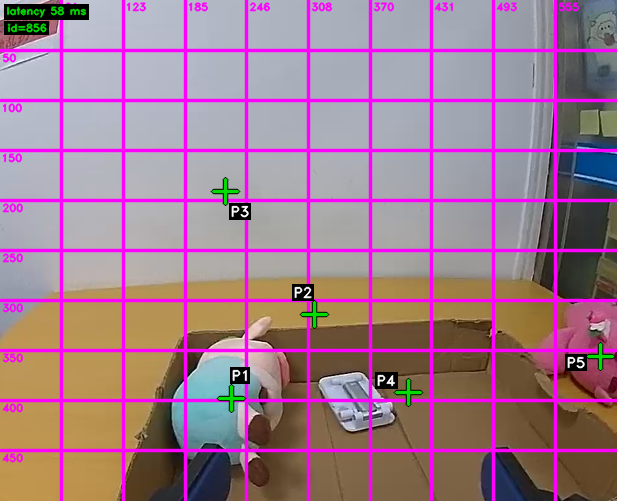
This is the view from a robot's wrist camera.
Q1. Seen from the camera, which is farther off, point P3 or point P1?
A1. point P3

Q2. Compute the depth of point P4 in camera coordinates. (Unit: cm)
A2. 47.7 cm

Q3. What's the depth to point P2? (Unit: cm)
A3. 75.3 cm

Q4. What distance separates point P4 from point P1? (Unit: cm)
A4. 25.8 cm

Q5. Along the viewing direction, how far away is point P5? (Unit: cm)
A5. 43.5 cm

